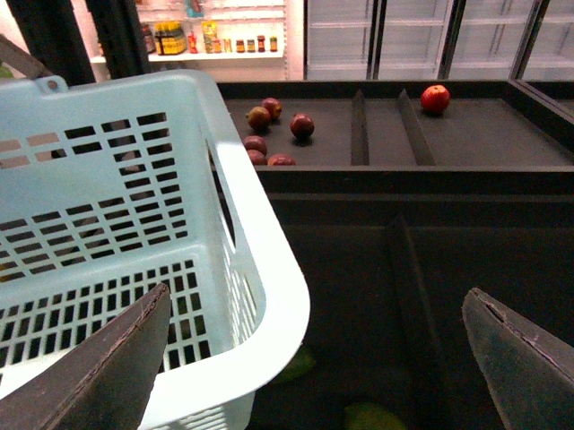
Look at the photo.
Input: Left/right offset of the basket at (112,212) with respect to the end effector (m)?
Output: Left: 0.197 m
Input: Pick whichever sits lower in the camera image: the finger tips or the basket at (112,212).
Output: The finger tips
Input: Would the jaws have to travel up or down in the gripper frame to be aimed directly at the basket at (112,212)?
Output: Down
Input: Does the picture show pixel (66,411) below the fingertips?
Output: Yes
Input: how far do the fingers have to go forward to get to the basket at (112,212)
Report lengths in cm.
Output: 26.0 cm
